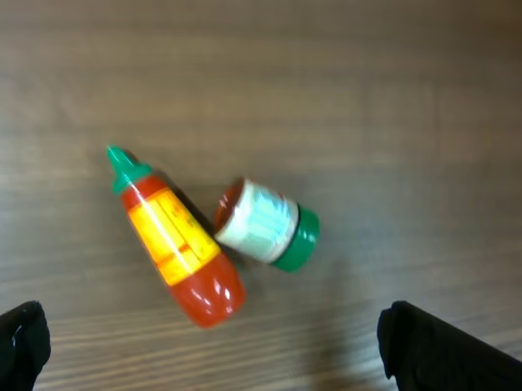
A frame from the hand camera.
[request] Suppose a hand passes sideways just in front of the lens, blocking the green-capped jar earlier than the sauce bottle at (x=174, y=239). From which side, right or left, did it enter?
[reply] right
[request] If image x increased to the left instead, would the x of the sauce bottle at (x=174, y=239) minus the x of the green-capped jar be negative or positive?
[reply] positive
